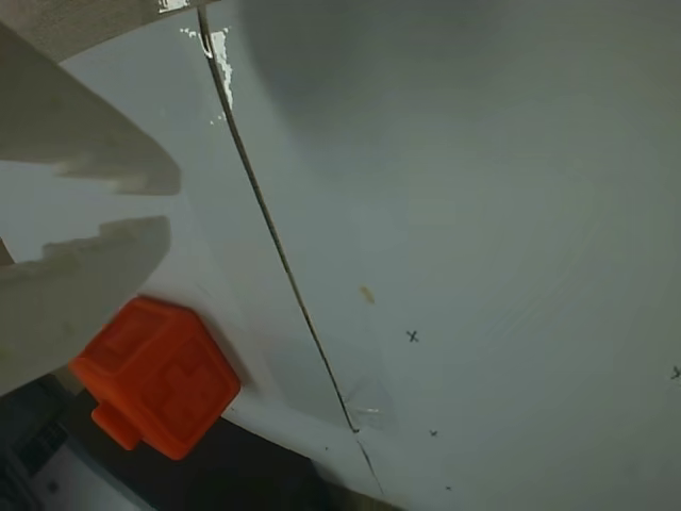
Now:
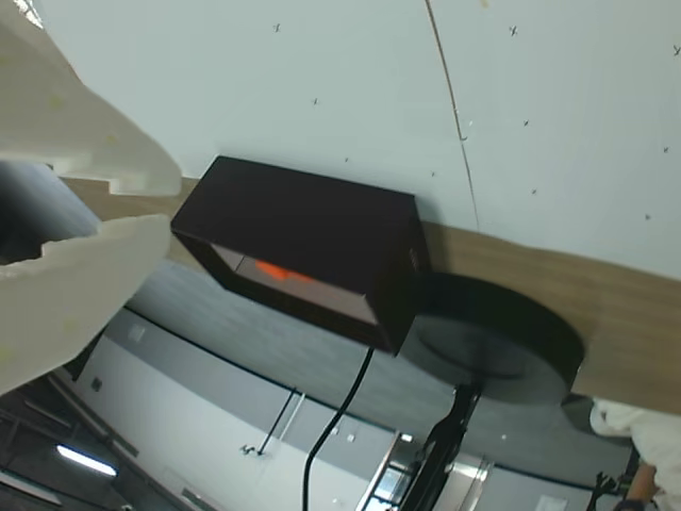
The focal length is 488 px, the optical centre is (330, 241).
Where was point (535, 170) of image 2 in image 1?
[447, 475]
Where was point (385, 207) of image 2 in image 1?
[275, 467]
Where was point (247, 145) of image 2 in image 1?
hidden
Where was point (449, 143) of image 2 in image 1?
[341, 429]
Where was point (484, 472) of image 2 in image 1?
out of view
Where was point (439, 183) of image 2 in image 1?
[336, 458]
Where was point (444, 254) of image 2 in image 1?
[352, 508]
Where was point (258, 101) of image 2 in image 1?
hidden
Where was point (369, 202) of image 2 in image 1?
[258, 458]
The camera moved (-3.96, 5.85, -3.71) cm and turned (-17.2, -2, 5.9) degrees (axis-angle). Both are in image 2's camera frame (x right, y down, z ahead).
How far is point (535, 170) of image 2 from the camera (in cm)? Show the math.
In image 1: (447, 475)
Lens distortion: too large to triangulate
Depth by eye: about 19.5 cm
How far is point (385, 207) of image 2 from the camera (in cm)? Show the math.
In image 1: (275, 467)
Lens distortion: too large to triangulate
Depth by eye: about 25.9 cm
